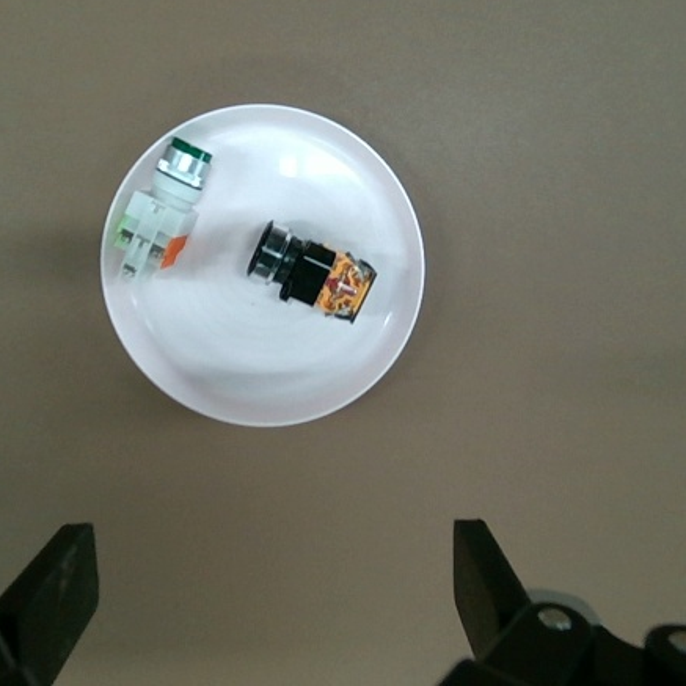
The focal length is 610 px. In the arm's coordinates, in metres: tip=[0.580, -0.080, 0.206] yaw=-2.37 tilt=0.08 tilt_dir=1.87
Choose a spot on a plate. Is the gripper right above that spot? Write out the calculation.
Plate: pixel (262, 386)
Going straight down, the gripper lands at: (305, 344)
Error right in the picture ≈ -0.026 m
Error up in the picture ≈ -0.027 m
Picture right, in the arm's axes = (cos(yaw), sin(yaw)) = (cos(-2.37), sin(-2.37)) = (-0.717, -0.697)
Picture up, in the arm's axes = (-sin(yaw), cos(yaw)) = (0.697, -0.717)
Move = error right × picture right + error up × picture up = -0.026 × (-0.717, -0.697) + (-0.027) × (0.697, -0.717) = (0.000, 0.037) m
Target = tip + move = (0.580, -0.080) + (0.000, 0.037) = (0.580, -0.043) m
Distance to move = √(0.000² + 0.037²) = 0.037 m
Lined up (within 0.02 m)? 0.037 ≥ 0.02, so no
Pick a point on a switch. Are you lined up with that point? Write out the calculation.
Switch: pixel (313, 270)
Going straight down, the gripper lands at: (305, 344)
Error right in the picture ≈ 0.006 m
Error up in the picture ≈ 0.049 m
Picture right, in the arm's axes = (cos(yaw), sin(yaw)) = (cos(-2.37), sin(-2.37)) = (-0.717, -0.697)
Picture up, in the arm's axes = (-sin(yaw), cos(yaw)) = (0.697, -0.717)
Move = error right × picture right + error up × picture up = 0.006 × (-0.717, -0.697) + 0.049 × (0.697, -0.717) = (0.030, -0.039) m
Target = tip + move = (0.580, -0.080) + (0.030, -0.039) = (0.610, -0.119) m
Distance to move = √(0.030² + (-0.039)²) = 0.049 m
Lined up (within 0.02 m)? 0.049 ≥ 0.02, so no
